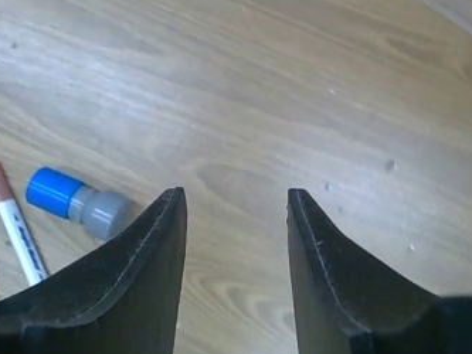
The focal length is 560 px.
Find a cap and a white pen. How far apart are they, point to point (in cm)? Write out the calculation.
Cap: at (50, 189), depth ≈ 36.5 cm
White pen: at (21, 241), depth ≈ 37.6 cm
Difference across the image ≈ 4.4 cm
Depth difference = 37.6 - 36.5 = 1.1 cm
Distance = √(difference across the image² + depth difference²) = √(4.4² + 1.1²) = 4.5 cm
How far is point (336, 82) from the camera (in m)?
0.40
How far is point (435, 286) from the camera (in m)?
0.38
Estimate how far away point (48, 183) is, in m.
0.37
